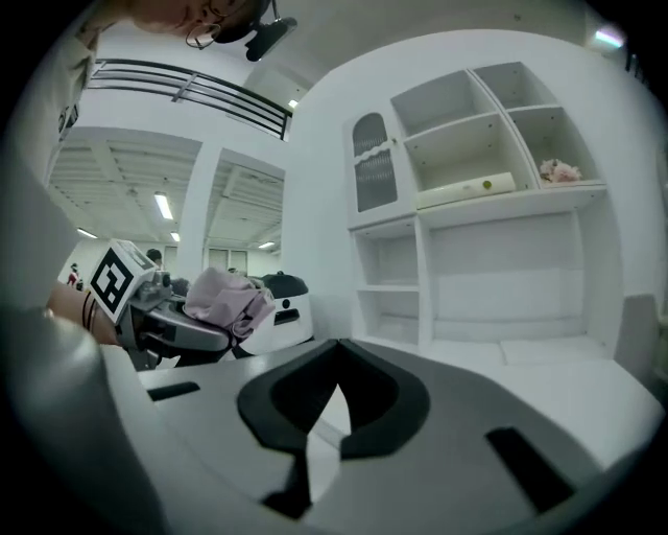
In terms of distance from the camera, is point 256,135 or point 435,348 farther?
point 256,135

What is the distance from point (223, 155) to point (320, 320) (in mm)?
1884

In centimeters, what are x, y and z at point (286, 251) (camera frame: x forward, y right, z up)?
(155.1, -52.0, 12.9)

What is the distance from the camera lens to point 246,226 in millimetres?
3868

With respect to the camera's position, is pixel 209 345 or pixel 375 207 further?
pixel 375 207

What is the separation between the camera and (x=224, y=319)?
0.509 ft

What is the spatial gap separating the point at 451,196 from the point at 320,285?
982 mm

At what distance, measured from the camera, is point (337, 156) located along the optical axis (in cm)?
108.8

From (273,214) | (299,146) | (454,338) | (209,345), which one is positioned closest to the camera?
(209,345)

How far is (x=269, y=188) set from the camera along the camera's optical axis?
236.9cm

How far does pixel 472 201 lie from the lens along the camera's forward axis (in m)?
0.363

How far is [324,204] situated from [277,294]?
29.89 inches

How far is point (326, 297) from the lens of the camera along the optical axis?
1.134 meters

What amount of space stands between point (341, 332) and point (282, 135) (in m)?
2.579

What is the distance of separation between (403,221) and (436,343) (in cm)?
51.9

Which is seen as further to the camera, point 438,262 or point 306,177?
point 306,177

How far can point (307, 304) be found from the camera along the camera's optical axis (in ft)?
3.161

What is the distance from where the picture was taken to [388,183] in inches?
21.27

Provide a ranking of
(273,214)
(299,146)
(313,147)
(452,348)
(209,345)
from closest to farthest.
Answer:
(209,345), (452,348), (313,147), (299,146), (273,214)

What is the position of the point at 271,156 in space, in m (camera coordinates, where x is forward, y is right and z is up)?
(1.552, -0.768, 1.257)

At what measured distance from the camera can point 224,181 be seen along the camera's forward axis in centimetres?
191.9

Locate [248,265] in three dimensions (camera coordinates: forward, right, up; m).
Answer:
(5.151, -3.144, -0.067)

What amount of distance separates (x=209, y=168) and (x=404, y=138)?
159.5cm
